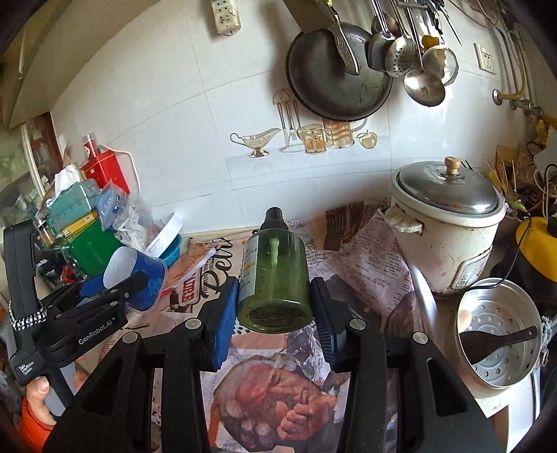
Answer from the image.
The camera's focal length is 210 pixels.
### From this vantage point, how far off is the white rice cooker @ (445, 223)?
0.216 m, roughly.

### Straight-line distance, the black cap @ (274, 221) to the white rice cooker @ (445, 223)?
It comes to 0.241 m.

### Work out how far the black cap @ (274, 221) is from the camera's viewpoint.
The camera is 0.137 m from the black cap @ (274, 221).

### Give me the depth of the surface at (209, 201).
0.586 m, roughly.

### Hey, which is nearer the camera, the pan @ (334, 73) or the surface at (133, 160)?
The pan @ (334, 73) is closer.

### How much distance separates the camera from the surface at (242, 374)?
0.280 m, roughly.

